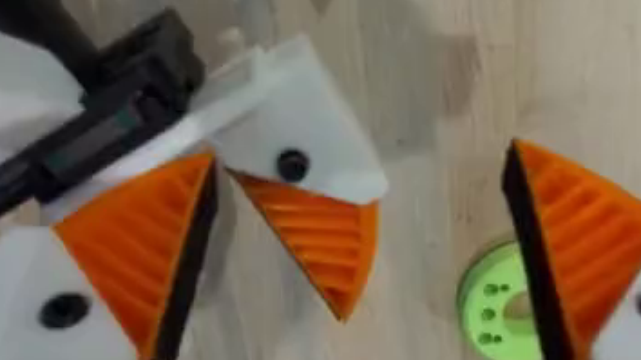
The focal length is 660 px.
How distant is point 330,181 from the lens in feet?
0.682

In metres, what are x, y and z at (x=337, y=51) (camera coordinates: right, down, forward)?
(0.010, -0.074, 0.376)

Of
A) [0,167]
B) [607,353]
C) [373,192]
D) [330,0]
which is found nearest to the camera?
[607,353]

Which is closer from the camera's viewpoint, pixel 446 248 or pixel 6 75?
pixel 6 75

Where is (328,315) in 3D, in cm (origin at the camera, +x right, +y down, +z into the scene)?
(0.6, 9.1, 45.1)

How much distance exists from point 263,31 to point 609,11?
203 mm

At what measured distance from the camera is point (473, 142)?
1.332ft

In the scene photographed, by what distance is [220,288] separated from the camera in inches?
17.13

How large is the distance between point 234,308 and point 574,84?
0.259m

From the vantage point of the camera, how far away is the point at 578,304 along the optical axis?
0.125 meters

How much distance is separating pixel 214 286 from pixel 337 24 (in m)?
0.186

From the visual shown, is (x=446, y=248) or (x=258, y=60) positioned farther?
(x=446, y=248)

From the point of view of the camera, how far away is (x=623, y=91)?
0.401 meters

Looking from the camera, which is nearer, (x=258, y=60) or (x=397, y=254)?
(x=258, y=60)

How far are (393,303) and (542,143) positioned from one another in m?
0.144

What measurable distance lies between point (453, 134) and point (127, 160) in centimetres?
25.6

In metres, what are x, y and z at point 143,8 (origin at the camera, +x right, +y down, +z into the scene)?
(-0.095, -0.093, 0.358)

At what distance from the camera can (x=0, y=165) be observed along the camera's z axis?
18.4 cm

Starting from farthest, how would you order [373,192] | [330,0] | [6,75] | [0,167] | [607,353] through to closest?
[330,0]
[373,192]
[0,167]
[6,75]
[607,353]

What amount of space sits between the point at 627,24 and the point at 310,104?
0.274m

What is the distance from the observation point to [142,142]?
183 mm

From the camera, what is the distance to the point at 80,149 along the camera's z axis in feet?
0.595

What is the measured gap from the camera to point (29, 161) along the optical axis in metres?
0.182
